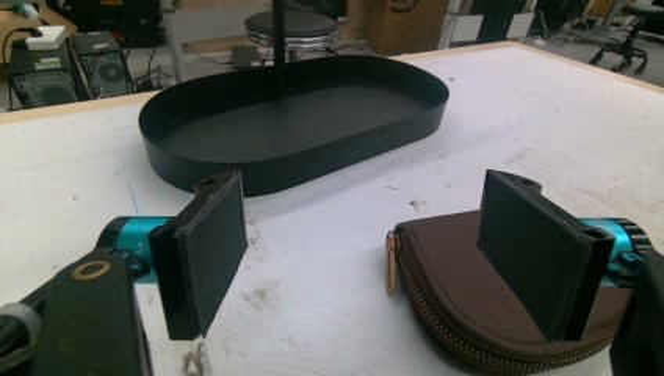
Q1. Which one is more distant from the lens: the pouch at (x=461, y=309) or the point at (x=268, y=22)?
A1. The point at (x=268, y=22).

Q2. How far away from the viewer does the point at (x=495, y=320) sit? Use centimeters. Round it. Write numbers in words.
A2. Fourteen centimetres.

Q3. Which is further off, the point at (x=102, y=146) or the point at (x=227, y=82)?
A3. The point at (x=227, y=82).

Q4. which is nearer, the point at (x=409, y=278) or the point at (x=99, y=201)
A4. The point at (x=409, y=278).

